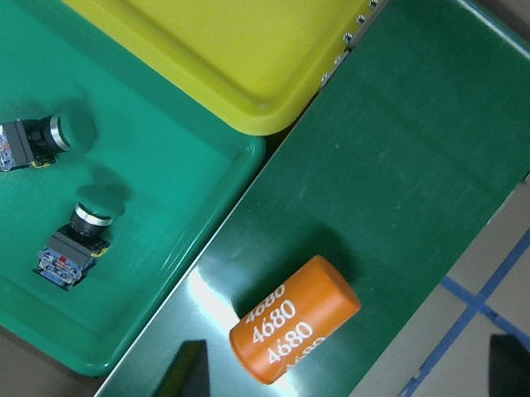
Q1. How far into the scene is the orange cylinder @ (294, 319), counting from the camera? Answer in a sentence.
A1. I'd estimate 283 mm.

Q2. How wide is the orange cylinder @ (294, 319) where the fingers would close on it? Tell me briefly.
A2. Something like 43 mm.

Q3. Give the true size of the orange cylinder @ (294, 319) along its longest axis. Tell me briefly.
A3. 82 mm, roughly.

